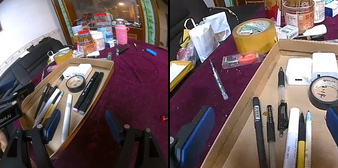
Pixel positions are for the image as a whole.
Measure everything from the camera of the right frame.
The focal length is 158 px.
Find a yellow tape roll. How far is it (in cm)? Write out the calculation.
Location: (255, 36)
Opposite edges: (234, 40), (276, 33)
Apparent size = √((276 − 234)² + (40 − 33)²) = 43 px
Real size ≈ 10.4 cm
Distance from the camera = focal length × real size ÷ apparent size = 158 × 10.4 ÷ 43 = 38.2 cm
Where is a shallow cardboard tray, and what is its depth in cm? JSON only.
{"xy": [322, 47], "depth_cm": 31.0}
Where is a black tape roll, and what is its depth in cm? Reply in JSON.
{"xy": [327, 93], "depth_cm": 25.1}
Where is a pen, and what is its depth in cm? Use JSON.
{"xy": [218, 79], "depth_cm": 31.4}
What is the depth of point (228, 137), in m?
0.20
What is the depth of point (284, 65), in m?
0.33
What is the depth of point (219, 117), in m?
0.25
